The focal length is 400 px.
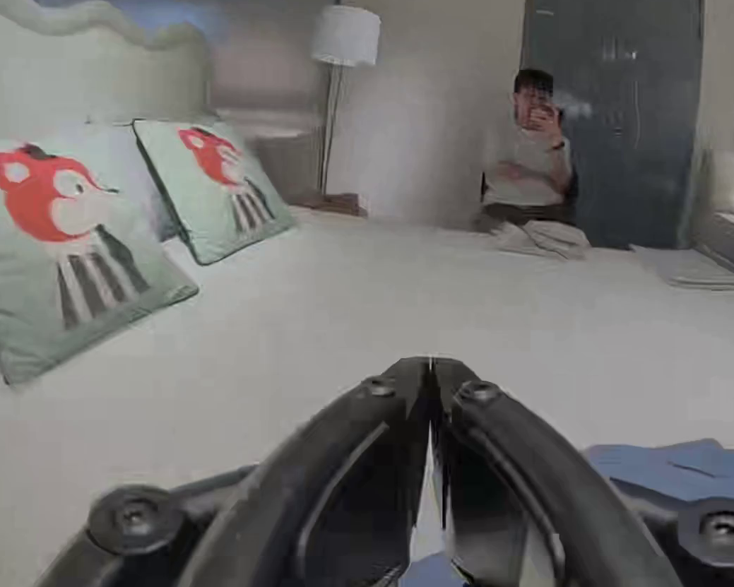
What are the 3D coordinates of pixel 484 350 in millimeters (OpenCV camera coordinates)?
(195, 102, 665)

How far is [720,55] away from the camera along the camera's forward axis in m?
1.783

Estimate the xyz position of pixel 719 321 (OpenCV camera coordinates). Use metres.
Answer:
(0.802, 0.120, 0.698)

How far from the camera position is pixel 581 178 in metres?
2.507

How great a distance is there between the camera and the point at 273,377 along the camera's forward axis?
578mm

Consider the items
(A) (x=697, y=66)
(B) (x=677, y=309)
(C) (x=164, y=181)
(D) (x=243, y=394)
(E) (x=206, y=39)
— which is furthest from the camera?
(A) (x=697, y=66)

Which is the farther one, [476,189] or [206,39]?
[476,189]

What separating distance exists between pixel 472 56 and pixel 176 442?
2798mm

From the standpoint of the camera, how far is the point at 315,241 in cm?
113.9

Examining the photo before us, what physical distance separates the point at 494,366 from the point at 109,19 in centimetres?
135.9

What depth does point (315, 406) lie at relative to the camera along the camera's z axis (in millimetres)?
531

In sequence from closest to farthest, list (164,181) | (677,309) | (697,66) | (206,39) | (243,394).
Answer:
1. (243,394)
2. (677,309)
3. (164,181)
4. (206,39)
5. (697,66)

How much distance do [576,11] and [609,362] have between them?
270.1cm

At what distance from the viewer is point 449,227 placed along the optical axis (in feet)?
9.497

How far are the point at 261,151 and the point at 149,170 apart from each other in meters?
1.193

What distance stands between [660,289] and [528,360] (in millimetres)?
563

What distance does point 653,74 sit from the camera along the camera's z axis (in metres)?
2.038

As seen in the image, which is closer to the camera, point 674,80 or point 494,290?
point 494,290

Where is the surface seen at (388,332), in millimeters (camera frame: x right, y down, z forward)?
(37, 69, 714)

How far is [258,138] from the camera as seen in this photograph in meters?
1.954

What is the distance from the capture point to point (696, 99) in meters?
2.000

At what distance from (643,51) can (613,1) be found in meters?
0.435

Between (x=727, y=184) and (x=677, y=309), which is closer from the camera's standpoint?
(x=677, y=309)
